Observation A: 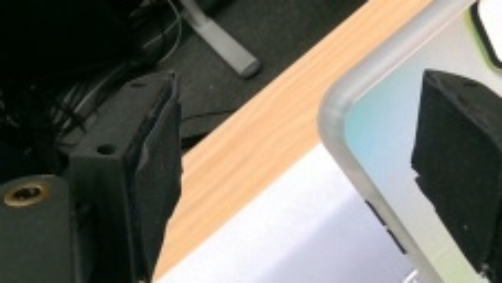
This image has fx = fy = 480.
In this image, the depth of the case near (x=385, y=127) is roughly 0.113 m.
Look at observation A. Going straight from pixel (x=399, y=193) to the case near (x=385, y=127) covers 0.024 m.
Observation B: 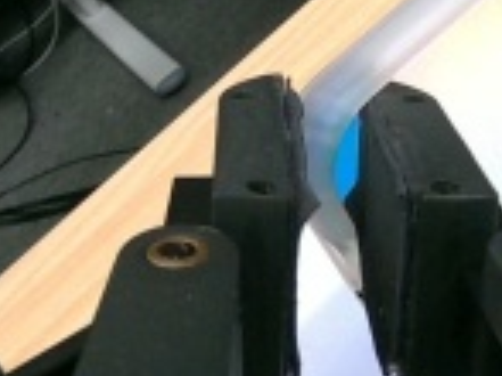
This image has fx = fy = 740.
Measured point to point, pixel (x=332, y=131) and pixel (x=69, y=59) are 1.521 m apart.
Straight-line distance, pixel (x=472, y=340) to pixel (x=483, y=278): 0.007 m.
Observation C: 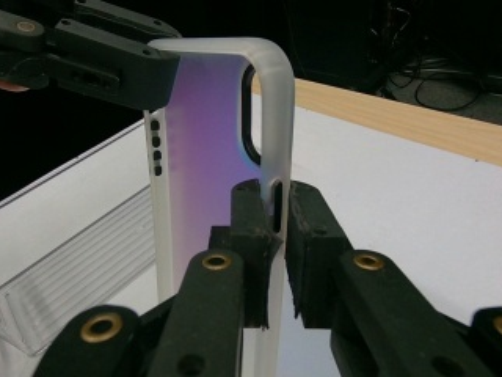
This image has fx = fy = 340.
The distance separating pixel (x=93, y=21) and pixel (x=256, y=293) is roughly 0.126 m.
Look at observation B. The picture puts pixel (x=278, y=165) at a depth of 0.091 m.
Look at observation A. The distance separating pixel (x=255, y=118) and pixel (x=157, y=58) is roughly 1.357 m.
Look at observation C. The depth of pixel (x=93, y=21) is 0.135 m.
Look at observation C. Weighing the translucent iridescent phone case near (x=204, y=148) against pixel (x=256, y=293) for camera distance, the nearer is pixel (x=256, y=293).
